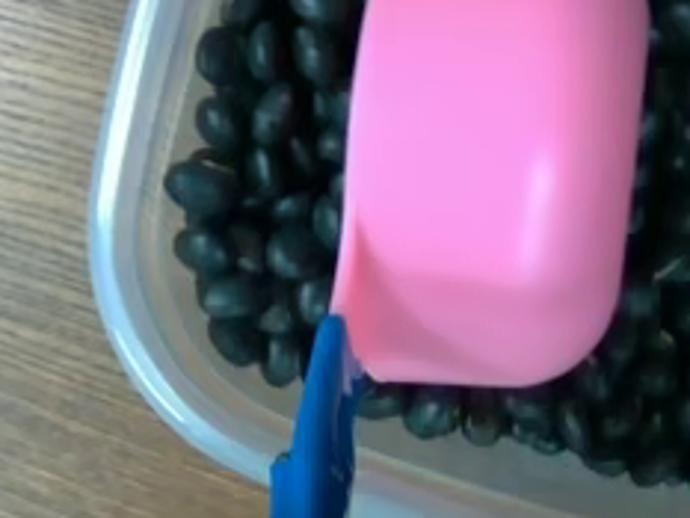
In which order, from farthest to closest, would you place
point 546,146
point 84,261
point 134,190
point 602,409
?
point 84,261 → point 602,409 → point 134,190 → point 546,146

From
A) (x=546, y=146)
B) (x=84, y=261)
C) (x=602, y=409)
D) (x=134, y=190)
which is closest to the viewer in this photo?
(x=546, y=146)

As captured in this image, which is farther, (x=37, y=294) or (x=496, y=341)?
(x=37, y=294)

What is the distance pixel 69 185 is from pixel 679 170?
133mm

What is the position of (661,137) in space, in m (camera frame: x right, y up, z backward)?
(0.057, 0.022, -0.178)

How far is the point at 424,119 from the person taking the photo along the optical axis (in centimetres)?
13.0

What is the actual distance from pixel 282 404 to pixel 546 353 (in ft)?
0.16

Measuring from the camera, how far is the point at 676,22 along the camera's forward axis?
6.78 inches

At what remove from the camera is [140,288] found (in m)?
0.15

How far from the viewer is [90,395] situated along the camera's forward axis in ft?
0.74

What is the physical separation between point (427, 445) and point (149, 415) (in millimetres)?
75

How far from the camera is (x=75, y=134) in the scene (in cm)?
22.4

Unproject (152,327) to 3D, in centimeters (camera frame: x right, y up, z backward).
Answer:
(-3.0, -1.1, -14.9)

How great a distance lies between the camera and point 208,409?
14.8cm

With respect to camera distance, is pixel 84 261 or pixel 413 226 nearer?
pixel 413 226

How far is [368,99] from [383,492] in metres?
0.06

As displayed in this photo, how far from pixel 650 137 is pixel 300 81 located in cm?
6.5

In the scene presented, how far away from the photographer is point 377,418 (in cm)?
17.7

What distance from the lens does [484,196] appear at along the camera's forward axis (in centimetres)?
12.9

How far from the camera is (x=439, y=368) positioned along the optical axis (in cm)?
13.8

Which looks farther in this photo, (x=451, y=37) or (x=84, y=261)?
(x=84, y=261)

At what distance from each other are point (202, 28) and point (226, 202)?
2.8 cm

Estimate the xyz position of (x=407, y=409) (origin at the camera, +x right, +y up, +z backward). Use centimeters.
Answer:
(1.1, -2.8, -17.6)
